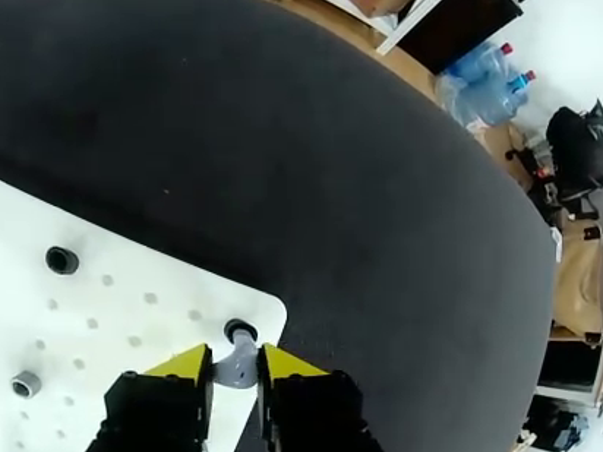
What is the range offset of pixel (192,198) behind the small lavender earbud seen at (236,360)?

3.9 centimetres

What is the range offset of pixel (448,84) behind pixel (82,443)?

131.5 centimetres

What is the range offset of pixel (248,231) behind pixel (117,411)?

8.1 centimetres

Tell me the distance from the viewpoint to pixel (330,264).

15.5 centimetres

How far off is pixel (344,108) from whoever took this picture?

17.7 centimetres

